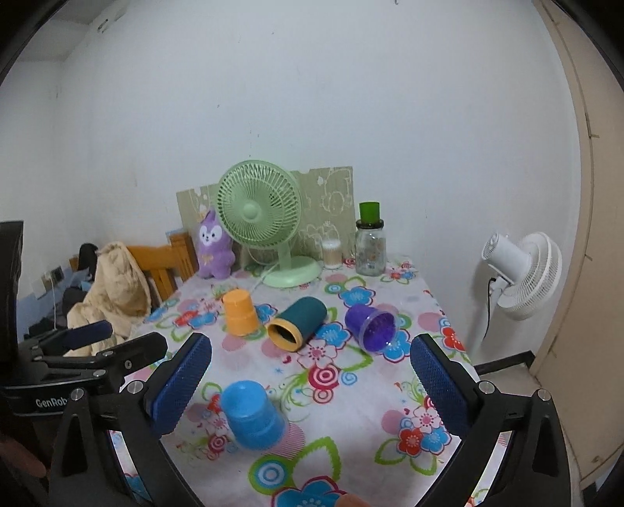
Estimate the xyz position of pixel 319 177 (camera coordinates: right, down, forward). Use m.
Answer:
(0.029, -0.263, 0.676)

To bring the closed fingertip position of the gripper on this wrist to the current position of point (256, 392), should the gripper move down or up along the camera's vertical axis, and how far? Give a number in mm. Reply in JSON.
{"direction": "down", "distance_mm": 100}

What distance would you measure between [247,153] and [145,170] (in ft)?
1.41

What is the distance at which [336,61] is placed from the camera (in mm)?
517

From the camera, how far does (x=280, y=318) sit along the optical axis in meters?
0.40

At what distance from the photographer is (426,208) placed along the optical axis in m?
0.67

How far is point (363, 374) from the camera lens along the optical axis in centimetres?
33.1

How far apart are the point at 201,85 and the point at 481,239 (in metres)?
1.10

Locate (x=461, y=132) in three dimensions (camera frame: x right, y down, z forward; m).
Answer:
(0.477, -0.422, 0.558)

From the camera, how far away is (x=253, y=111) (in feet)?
1.99

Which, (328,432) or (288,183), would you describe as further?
(288,183)

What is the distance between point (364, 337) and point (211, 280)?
20.72 inches

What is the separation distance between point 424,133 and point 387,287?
0.48 m

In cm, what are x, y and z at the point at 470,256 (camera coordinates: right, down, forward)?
(57.0, -3.5, 71.2)

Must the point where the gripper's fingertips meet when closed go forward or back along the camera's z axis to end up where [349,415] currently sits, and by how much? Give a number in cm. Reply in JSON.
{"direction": "forward", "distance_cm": 13.8}

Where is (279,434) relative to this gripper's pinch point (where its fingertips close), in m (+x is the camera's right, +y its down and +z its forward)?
(-0.038, 0.162, 0.104)

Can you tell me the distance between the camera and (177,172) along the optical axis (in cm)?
69.9

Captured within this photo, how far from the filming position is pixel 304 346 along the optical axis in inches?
16.12

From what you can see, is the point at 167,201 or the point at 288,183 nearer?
the point at 288,183

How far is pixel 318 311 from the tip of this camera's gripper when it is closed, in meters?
0.31

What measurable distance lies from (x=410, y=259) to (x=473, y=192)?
12.76 inches

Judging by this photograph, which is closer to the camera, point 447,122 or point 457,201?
point 447,122

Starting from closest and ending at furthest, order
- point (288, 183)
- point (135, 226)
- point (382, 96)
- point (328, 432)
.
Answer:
point (328, 432)
point (288, 183)
point (382, 96)
point (135, 226)

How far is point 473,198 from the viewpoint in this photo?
0.64m

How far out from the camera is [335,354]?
1.252 ft

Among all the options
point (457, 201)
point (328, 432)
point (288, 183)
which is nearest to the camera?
point (328, 432)

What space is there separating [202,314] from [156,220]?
50.2cm
